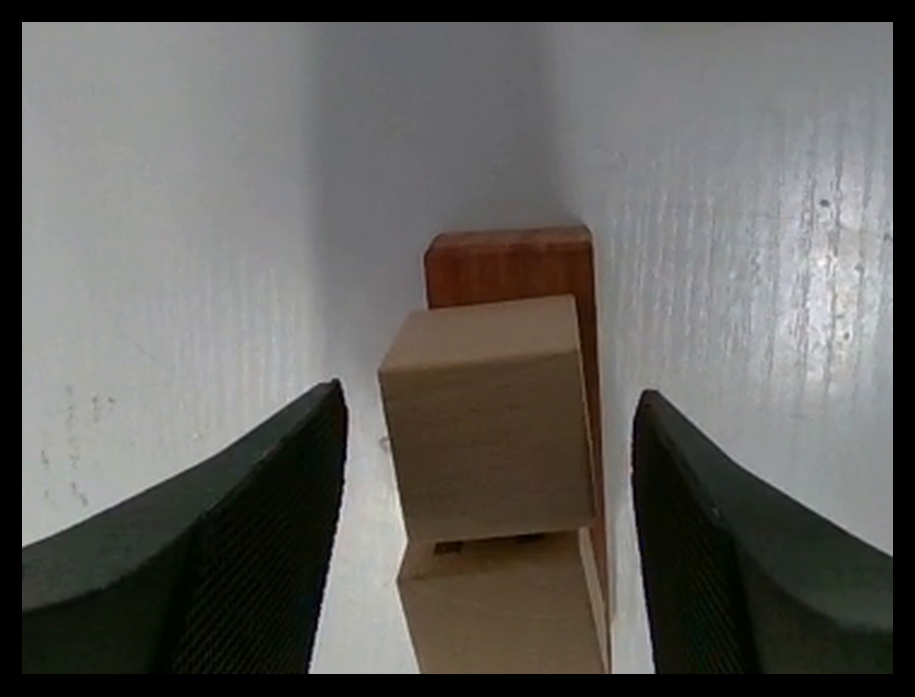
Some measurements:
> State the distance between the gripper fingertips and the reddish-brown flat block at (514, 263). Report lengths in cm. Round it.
roughly 3 cm
